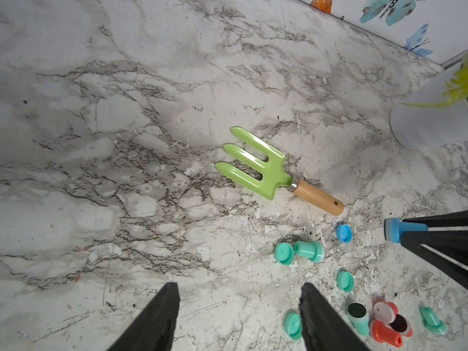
<question>To hold on to the wooden handle for as long as possible while panning, which way should the camera go, left or right?</question>
<answer>right</answer>
<question>Suppose the wooden handle gets flicked horizontally so it leaves the picture as soon as possible. Does it go right or left?</question>
<answer>right</answer>
